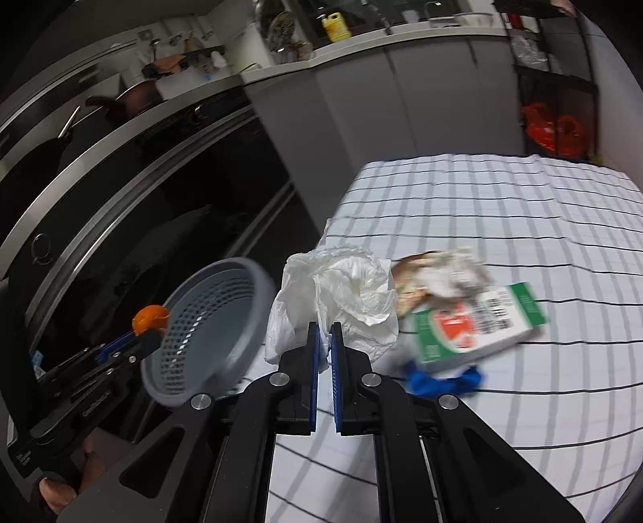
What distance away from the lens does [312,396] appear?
7.5 cm

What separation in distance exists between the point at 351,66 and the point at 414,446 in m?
1.174

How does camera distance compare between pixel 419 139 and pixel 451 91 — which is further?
pixel 419 139

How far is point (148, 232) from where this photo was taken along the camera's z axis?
1.307 feet

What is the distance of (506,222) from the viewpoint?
0.253 metres

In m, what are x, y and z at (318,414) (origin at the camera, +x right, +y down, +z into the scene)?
(-0.004, 0.124, 0.194)

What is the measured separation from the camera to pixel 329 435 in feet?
0.578

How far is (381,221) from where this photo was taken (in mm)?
352

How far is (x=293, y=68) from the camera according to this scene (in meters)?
0.713

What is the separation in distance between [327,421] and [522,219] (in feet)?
1.091

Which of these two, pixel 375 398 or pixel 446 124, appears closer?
pixel 375 398

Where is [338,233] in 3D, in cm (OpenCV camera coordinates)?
(2.4, -6.1, 36.7)

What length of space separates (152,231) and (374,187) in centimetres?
44.7

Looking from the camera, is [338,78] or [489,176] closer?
[489,176]

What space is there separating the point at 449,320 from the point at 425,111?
3.327 ft

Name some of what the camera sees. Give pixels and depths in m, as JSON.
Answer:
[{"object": "checked tablecloth", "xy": [502, 402], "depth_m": 0.136}, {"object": "crumpled white tissue", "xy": [342, 297], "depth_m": 0.129}, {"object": "crumpled snack wrapper", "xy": [437, 277], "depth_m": 0.183}, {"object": "basket", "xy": [209, 329], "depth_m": 0.458}, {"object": "peel", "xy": [149, 317], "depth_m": 0.166}, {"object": "blue scrap", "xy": [440, 384], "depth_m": 0.156}]

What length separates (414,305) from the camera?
230 mm

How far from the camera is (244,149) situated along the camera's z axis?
594 millimetres
